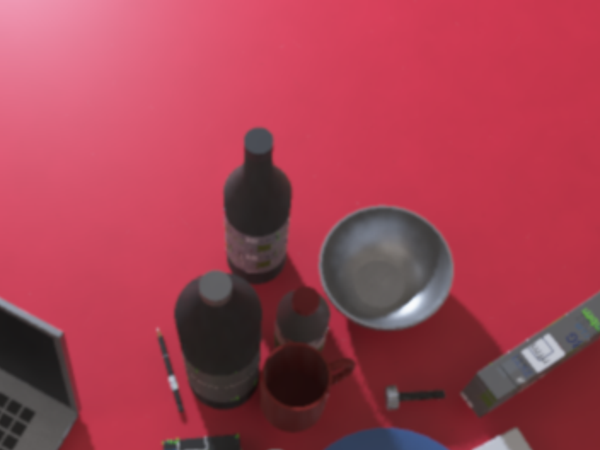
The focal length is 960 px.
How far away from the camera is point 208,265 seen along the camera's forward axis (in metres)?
1.220

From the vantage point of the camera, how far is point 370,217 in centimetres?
120.7

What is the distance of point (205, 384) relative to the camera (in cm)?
104.6

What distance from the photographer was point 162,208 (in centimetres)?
124.9

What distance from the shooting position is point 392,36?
4.501 ft
